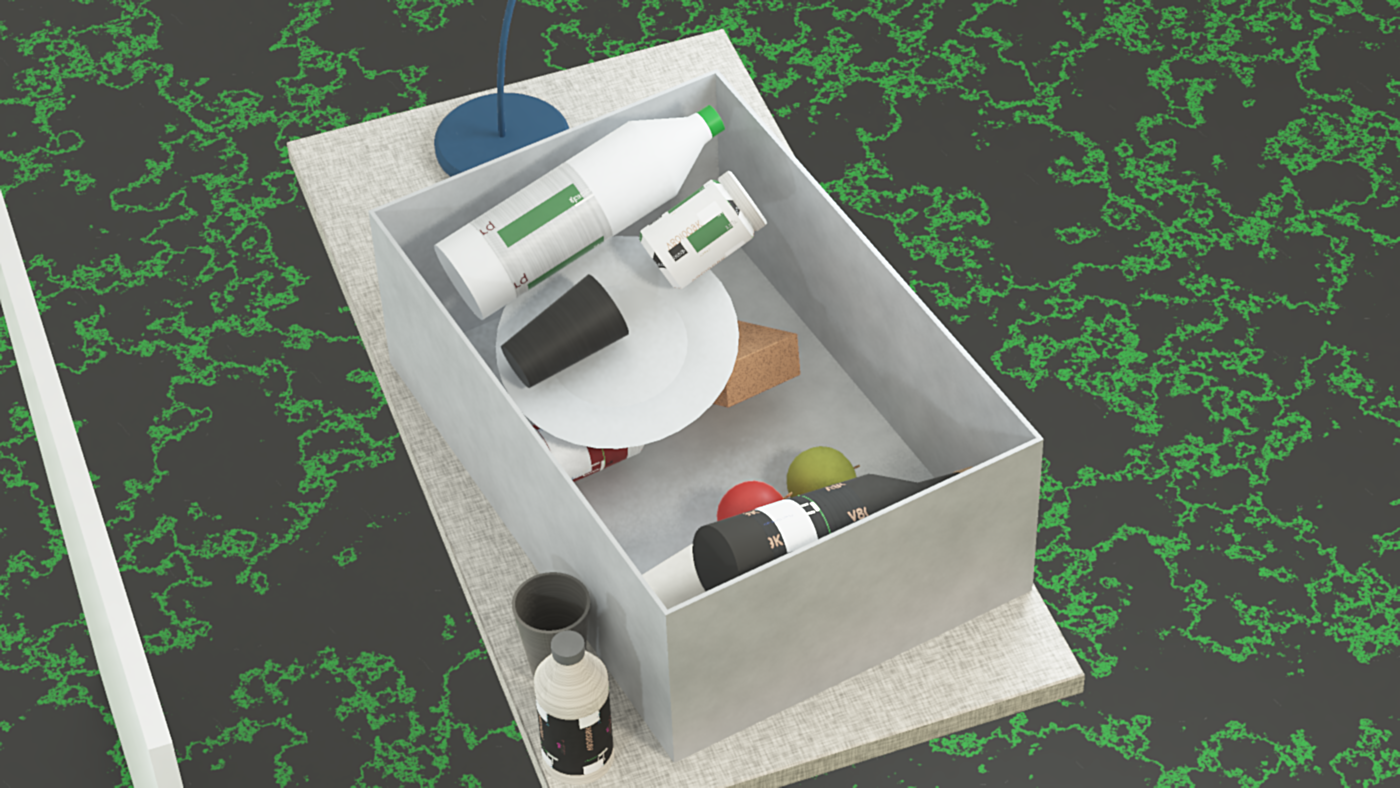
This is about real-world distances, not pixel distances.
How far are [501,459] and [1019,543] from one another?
0.506 m

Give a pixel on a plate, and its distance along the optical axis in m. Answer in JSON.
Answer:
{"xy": [637, 367], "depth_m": 3.237}

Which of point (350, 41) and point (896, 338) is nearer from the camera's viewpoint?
point (896, 338)

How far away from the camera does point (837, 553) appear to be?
2.955m

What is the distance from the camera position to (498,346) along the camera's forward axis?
3.248m

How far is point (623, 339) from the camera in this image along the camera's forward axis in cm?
325.3

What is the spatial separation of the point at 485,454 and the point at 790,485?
301 mm

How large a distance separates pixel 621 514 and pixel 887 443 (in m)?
0.282

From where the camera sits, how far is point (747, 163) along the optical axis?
3.382 metres

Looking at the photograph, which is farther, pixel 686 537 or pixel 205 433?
pixel 205 433

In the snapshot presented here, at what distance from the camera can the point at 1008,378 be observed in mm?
4455

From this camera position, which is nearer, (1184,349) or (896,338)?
(896,338)

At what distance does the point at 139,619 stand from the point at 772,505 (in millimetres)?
1454

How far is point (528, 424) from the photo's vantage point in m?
3.038

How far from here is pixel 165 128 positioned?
190.82 inches

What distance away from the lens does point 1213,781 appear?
3991 mm

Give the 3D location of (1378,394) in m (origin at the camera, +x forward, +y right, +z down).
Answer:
(4.415, 0.918, 0.001)

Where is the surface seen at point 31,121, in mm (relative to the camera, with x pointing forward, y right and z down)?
(4866, -997, -406)
